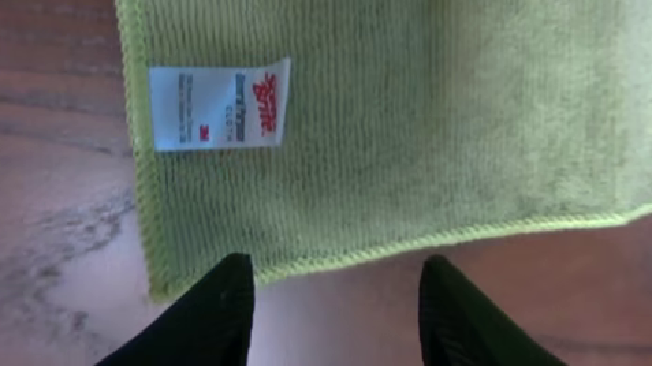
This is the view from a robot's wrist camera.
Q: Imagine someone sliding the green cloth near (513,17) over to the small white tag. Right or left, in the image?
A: left
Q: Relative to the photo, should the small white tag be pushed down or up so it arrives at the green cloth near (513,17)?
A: up
